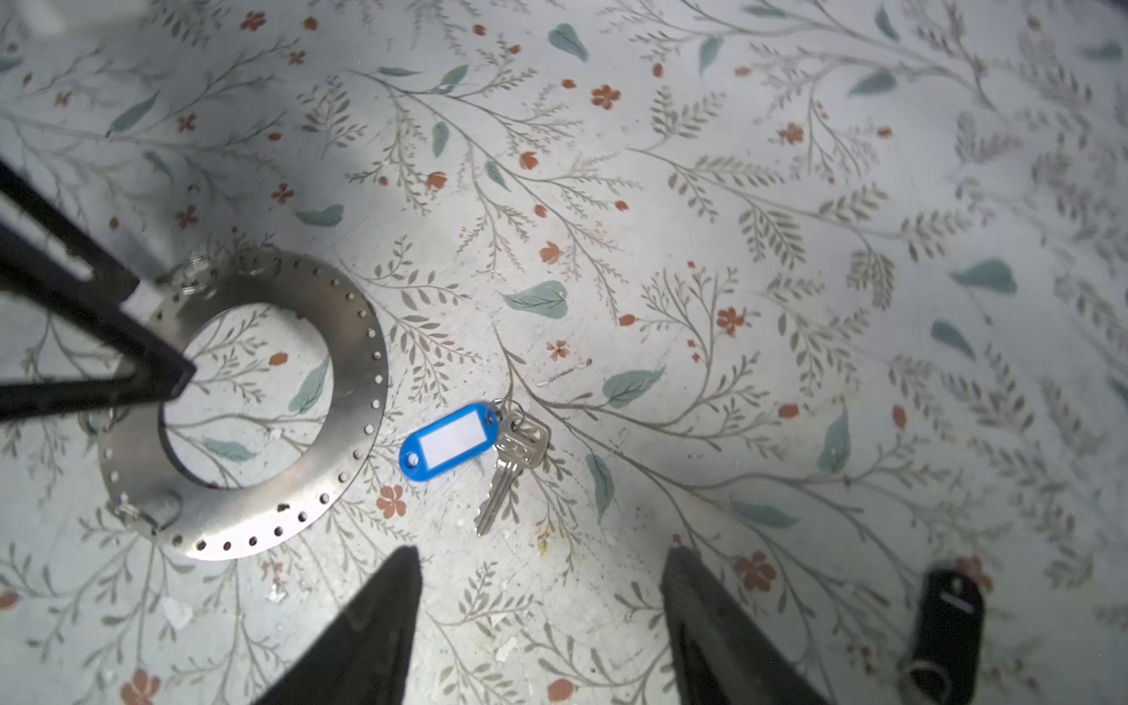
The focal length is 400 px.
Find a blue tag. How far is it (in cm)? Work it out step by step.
Location: (460, 436)
Edge pixels: (399, 467), (497, 418)
Size in the image = √((497 − 399)² + (467 − 418)²) = 110 px
Physical size ≈ 5.0 cm
Distance = focal length × physical size ÷ size in the image = 400 × 5.0 ÷ 110 = 18.2 cm
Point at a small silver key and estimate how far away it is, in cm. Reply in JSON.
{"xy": [523, 434], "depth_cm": 18.7}
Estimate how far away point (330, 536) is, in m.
0.179
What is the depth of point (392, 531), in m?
0.179
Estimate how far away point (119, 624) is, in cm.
17.3
